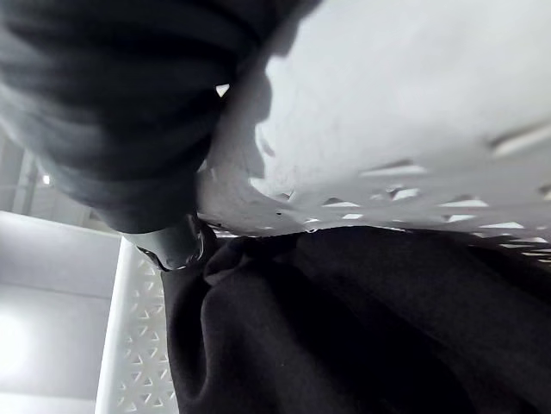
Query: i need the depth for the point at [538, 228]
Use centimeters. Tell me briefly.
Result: The depth of the point at [538, 228] is 6.4 centimeters.
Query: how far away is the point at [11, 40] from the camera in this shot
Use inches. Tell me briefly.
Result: The point at [11, 40] sits 1.4 inches from the camera.
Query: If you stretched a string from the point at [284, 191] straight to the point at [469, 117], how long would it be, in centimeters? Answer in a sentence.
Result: The segment joining the point at [284, 191] and the point at [469, 117] has a length of 4.0 centimeters.
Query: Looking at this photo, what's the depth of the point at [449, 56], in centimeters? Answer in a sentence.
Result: The distance from the camera to the point at [449, 56] is 3.3 centimeters.
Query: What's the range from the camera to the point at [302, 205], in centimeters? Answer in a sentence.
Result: The distance between the lens and the point at [302, 205] is 7.4 centimeters.
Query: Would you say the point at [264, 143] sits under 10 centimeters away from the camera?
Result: Yes.
